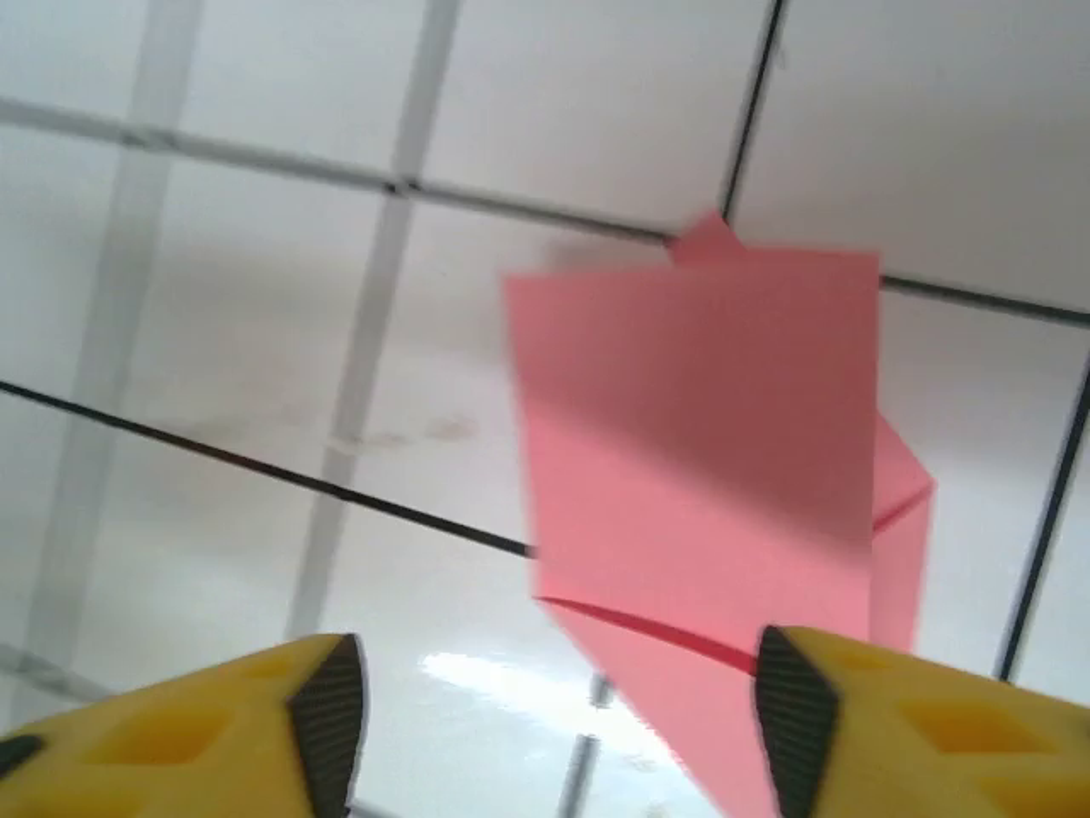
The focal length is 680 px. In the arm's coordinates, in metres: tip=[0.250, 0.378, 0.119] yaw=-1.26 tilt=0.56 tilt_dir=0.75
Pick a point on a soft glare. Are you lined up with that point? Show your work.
Soft glare: at (494, 682)
Where the gripper would land: (649, 546)
Gap right in the image ≈ -0.049 m
Gap up in the image ≈ -0.043 m
Image right, in the arm's axes = (cos(yaw), sin(yaw)) = (cos(-1.26), sin(-1.26)) = (0.306, -0.952)
Image up, in the arm's axes = (-sin(yaw), cos(yaw)) = (0.952, 0.306)
Move = gap right × image right + gap up × image up = -0.049 × (0.306, -0.952) + (-0.043) × (0.952, 0.306) = (-0.056, 0.033) m
New position = tip + move = (0.250, 0.378) + (-0.056, 0.033) = (0.194, 0.411) m
Distance to move = √((-0.056)² + 0.033²) = 0.065 m
Lined up (within 0.02 m)? 0.065 ≥ 0.02, so no
